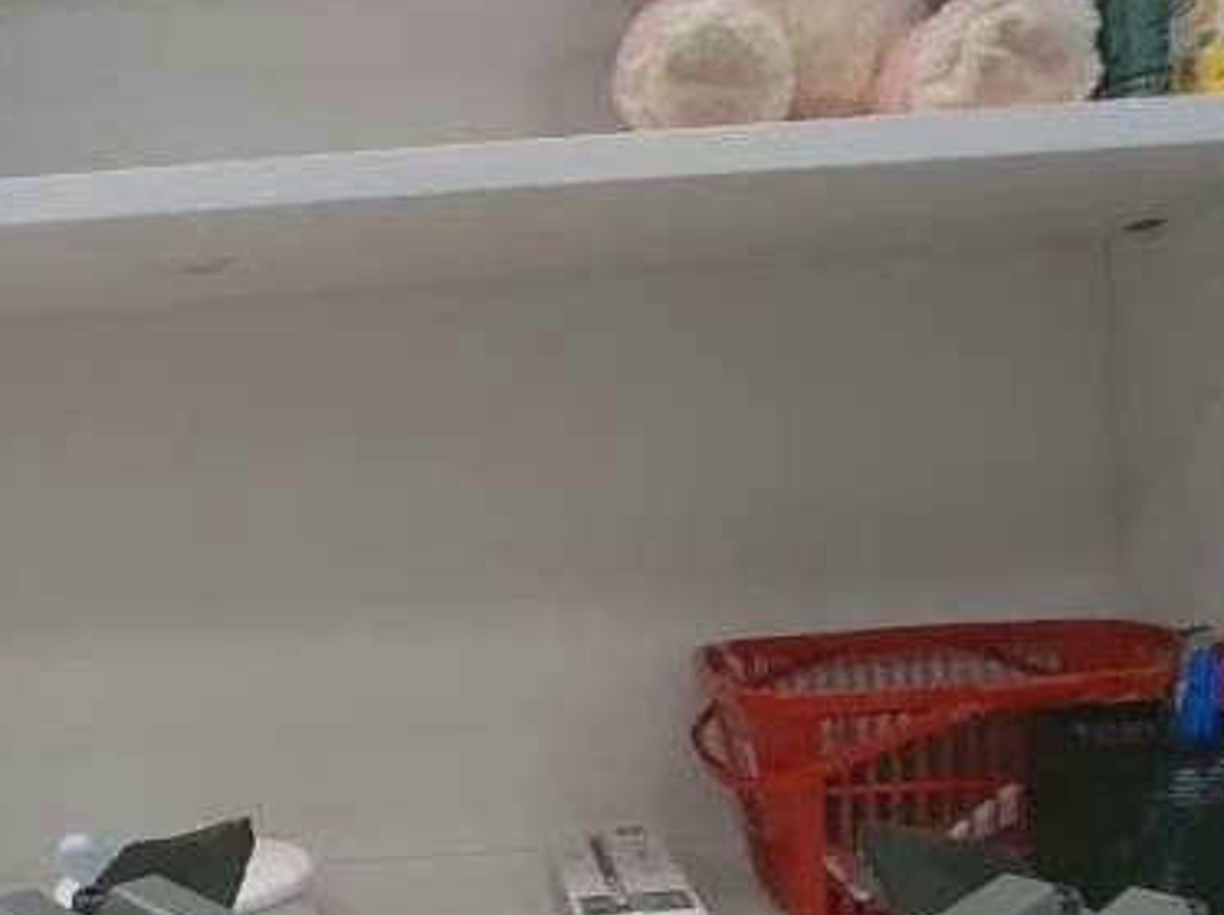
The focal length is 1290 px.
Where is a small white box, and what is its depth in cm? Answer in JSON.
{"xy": [631, 903], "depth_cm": 57.7}
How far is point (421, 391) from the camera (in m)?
0.729
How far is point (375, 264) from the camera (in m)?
0.638
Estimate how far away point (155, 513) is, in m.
0.737
